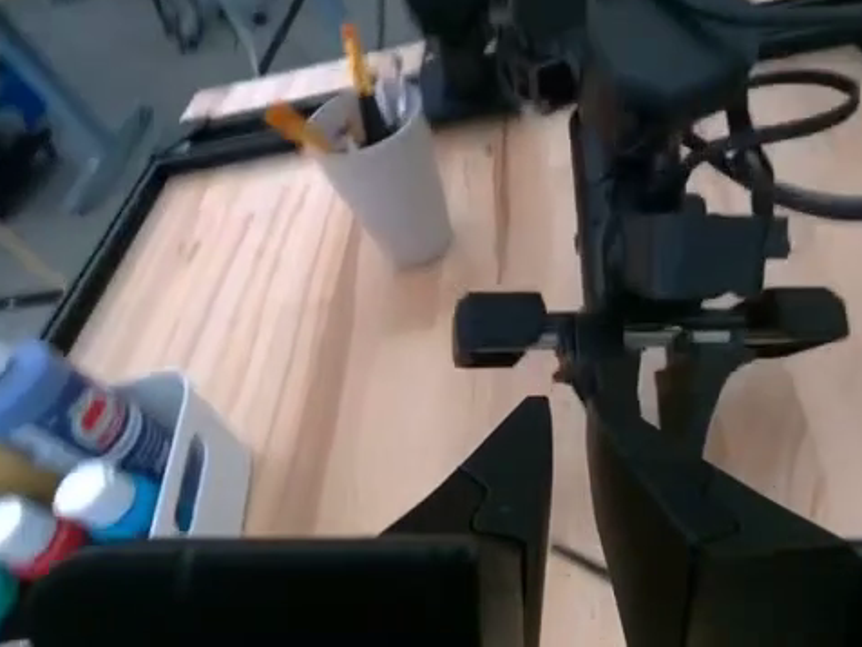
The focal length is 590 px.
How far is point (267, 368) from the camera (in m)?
0.445
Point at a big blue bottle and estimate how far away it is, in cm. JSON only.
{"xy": [28, 401], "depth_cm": 28.3}
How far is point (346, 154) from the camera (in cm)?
39.0
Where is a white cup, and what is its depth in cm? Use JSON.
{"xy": [381, 174], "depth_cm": 41.0}
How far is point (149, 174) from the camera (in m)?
0.632
